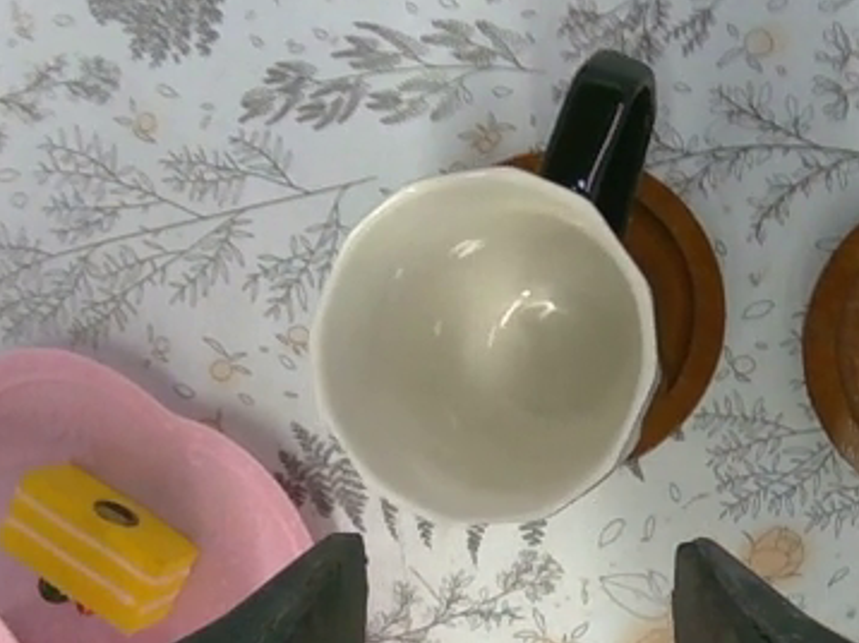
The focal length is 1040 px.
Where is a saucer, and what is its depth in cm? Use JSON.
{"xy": [689, 289], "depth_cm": 33.9}
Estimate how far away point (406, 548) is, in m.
0.378
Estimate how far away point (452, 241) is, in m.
0.250
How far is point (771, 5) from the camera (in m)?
0.334
